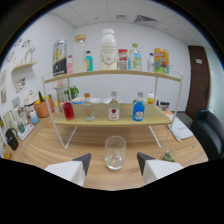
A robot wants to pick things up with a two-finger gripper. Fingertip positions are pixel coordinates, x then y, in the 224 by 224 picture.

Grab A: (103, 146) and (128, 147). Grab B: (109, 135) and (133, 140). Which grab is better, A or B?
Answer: A

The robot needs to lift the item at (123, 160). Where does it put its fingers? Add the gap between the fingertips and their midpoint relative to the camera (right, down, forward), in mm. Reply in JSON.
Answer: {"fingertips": [[101, 148], [128, 149]], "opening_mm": 84, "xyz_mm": [10, 113, 254]}

